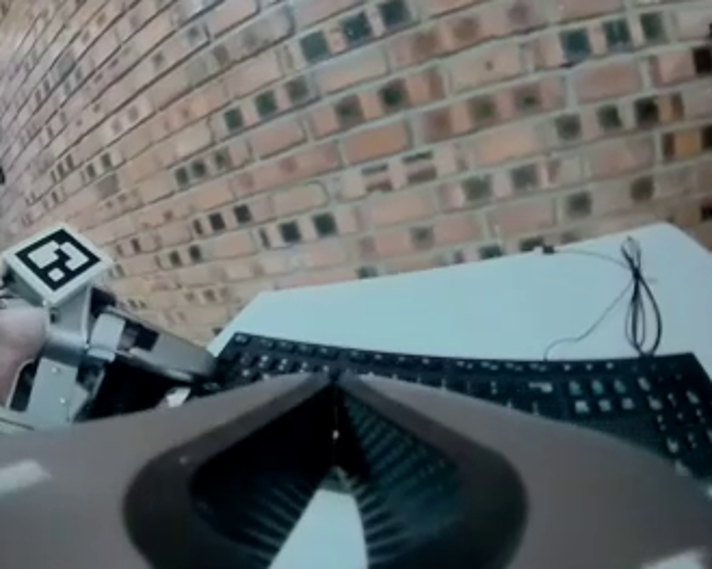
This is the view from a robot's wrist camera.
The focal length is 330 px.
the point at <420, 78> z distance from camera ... 41.7 centimetres
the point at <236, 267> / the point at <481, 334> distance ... 52.8 centimetres
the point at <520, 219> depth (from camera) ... 49.1 centimetres
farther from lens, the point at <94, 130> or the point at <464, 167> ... The point at <94, 130>
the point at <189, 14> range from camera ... 42.8 centimetres
